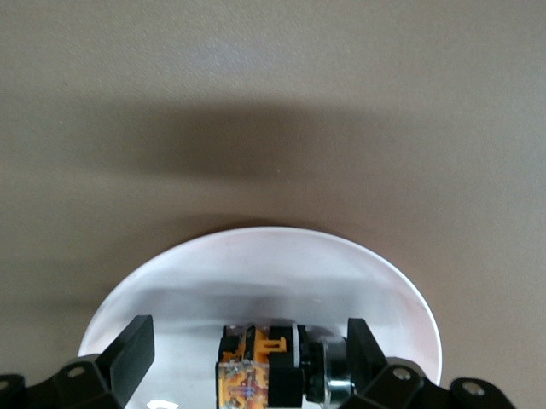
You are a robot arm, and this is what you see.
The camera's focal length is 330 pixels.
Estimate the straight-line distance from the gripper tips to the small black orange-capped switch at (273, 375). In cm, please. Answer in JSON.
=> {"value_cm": 2.5}
